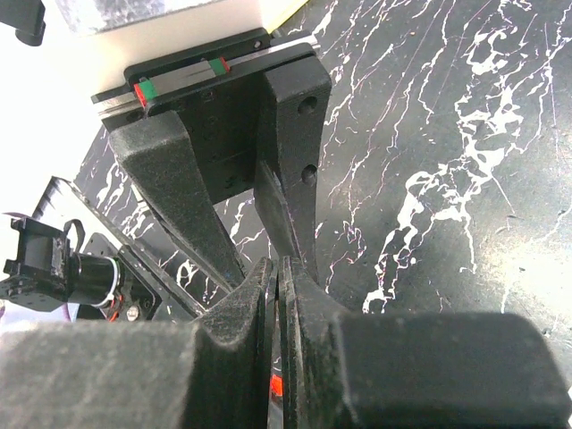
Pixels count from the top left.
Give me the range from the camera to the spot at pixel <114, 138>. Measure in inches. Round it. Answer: roughly 4 inches
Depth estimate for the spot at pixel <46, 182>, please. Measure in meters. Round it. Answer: roughly 0.66 meters
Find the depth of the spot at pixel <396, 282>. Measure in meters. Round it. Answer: roughly 0.28 meters
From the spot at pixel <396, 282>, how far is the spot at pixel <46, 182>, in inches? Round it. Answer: roughly 27 inches
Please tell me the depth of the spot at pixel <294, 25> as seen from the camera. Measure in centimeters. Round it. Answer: roughly 42 centimeters
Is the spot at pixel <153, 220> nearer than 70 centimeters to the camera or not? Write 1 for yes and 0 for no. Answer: 1
